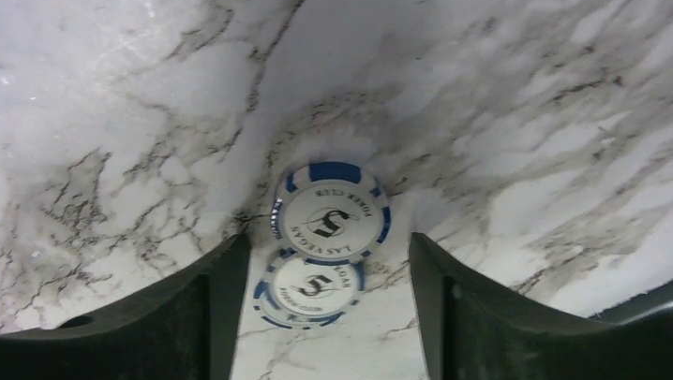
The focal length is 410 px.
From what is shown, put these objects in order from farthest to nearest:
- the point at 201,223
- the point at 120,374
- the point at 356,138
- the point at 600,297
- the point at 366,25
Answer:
the point at 600,297, the point at 201,223, the point at 356,138, the point at 366,25, the point at 120,374

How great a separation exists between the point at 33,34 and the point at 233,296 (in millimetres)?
88

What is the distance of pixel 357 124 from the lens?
121mm

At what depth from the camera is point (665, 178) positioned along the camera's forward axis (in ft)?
0.451

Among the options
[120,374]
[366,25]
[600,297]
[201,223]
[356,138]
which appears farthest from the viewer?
[600,297]

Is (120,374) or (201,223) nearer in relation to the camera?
(120,374)

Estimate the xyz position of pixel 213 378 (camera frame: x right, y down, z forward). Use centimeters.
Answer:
(-3.2, 5.0, 10.7)

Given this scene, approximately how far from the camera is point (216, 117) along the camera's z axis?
0.119 m

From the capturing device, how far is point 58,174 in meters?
0.131

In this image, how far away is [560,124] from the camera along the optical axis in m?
0.123

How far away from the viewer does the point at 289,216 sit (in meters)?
0.140

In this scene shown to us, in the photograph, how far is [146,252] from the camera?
155 millimetres

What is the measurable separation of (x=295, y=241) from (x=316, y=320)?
0.052 m

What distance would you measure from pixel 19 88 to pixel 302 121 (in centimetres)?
7.8

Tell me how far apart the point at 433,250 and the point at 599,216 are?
0.076 metres

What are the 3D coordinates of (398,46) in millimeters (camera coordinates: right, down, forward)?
(16, -38, 106)

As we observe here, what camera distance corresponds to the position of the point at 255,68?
0.360ft

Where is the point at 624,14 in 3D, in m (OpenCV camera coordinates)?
(0.074, -0.045, 0.102)

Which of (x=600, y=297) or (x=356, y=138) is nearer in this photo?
(x=356, y=138)

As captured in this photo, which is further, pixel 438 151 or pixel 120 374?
pixel 438 151

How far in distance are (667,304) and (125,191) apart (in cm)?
23.4

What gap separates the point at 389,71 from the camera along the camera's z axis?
4.36 inches

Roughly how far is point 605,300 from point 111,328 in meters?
0.202
